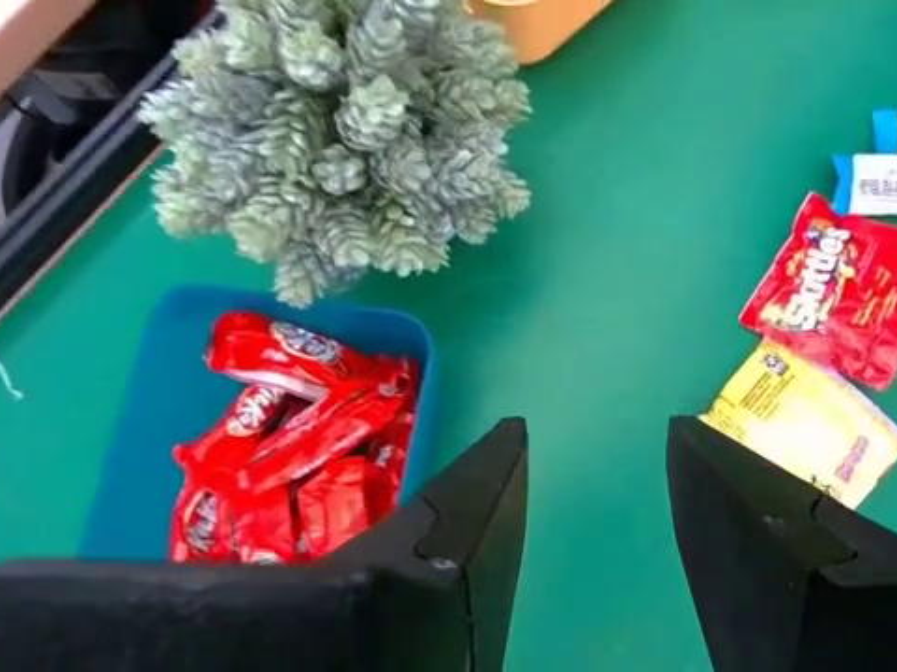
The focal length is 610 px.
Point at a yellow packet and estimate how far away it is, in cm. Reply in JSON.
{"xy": [789, 409], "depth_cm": 28.4}
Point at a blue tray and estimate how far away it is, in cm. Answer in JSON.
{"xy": [180, 398], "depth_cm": 27.2}
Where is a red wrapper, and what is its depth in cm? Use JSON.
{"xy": [840, 301], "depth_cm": 29.1}
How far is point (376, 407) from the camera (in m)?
0.260
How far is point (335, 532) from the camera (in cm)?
25.0
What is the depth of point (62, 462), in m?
0.315
